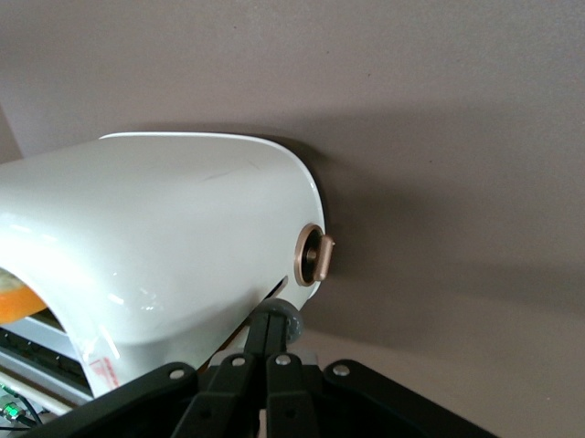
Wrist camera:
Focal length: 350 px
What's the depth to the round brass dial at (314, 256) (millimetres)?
213 mm
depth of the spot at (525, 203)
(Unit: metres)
0.193 m
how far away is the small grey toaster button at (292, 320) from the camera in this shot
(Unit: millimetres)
151 mm
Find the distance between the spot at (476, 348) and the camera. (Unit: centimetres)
24.0 cm
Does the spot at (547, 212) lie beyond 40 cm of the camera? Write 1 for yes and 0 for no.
0
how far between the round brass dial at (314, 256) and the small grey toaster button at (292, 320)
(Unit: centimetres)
6.7 cm
